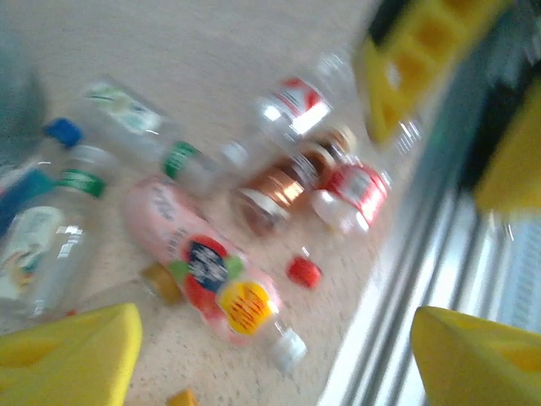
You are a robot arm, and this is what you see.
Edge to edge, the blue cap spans 3.2 centimeters.
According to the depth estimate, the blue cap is 33.1 centimeters from the camera.
